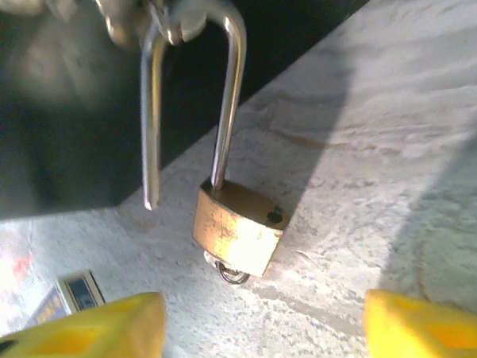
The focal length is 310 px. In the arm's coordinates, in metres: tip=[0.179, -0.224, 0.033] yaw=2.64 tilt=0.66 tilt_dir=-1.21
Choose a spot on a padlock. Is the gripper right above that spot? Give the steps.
Padlock: at (240, 226)
Going straight down, the gripper lands at: (291, 288)
Offset right in the image ≈ -0.008 m
Offset up in the image ≈ 0.024 m
Image right, in the arm's axes = (cos(yaw), sin(yaw)) = (cos(2.64), sin(2.64)) = (-0.877, 0.481)
Image up, in the arm's axes = (-sin(yaw), cos(yaw)) = (-0.481, -0.877)
Move = offset right × image right + offset up × image up = -0.008 × (-0.877, 0.481) + 0.024 × (-0.481, -0.877) = (-0.005, -0.025) m
New position = tip + move = (0.179, -0.224) + (-0.005, -0.025) = (0.174, -0.249) m
Length of the move = √((-0.005)² + (-0.025)²) = 0.025 m
Lined up (within 0.02 m)? 0.025 ≥ 0.02, so no
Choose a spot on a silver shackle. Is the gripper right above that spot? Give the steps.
Silver shackle: at (178, 20)
Going straight down, the gripper lands at: (291, 288)
Offset right in the image ≈ 0.000 m
Offset up in the image ≈ 0.070 m
Image right, in the arm's axes = (cos(yaw), sin(yaw)) = (cos(2.64), sin(2.64)) = (-0.877, 0.481)
Image up, in the arm's axes = (-sin(yaw), cos(yaw)) = (-0.481, -0.877)
Move = offset right × image right + offset up × image up = 0.000 × (-0.877, 0.481) + 0.070 × (-0.481, -0.877) = (-0.034, -0.061) m
New position = tip + move = (0.179, -0.224) + (-0.034, -0.061) = (0.145, -0.285) m
Length of the move = √((-0.034)² + (-0.061)²) = 0.070 m
Lined up (within 0.02 m)? 0.070 ≥ 0.02, so no
